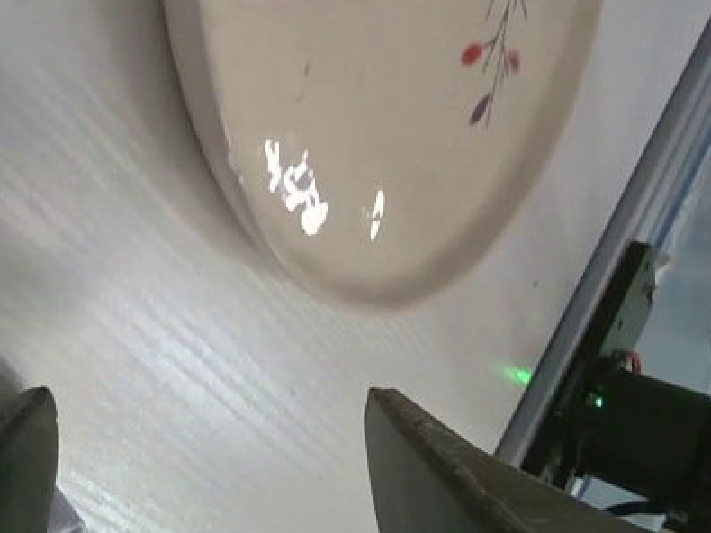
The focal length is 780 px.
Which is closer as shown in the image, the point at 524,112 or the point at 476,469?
the point at 476,469

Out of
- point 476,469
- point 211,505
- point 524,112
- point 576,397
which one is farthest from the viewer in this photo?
point 576,397

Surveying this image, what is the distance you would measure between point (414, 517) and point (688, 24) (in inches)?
16.30

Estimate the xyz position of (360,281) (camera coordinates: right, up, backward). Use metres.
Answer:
(0.000, -0.005, -0.218)

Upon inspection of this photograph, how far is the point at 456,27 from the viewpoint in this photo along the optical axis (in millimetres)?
230

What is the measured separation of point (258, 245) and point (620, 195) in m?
0.307

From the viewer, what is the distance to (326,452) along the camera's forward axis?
0.798 ft

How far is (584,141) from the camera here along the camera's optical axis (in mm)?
367

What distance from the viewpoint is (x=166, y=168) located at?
0.511 feet

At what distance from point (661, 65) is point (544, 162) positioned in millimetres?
177

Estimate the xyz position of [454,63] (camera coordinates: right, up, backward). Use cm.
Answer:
(2.7, 5.8, -23.5)

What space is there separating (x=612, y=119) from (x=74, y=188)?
12.28 inches

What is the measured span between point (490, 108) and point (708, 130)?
333 millimetres

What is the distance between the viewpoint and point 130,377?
161mm

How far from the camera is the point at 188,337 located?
0.174 m

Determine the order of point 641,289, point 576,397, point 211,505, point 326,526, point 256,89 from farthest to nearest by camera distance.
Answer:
point 641,289
point 576,397
point 326,526
point 211,505
point 256,89

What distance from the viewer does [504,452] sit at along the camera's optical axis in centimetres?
38.9

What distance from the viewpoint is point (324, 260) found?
202 millimetres

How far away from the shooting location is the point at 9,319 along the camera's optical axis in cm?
13.1

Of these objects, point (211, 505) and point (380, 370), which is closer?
point (211, 505)

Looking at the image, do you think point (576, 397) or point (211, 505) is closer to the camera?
point (211, 505)

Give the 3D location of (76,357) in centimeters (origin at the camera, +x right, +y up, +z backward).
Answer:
(-5.6, -1.8, -14.7)

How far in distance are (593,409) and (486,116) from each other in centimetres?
22.5
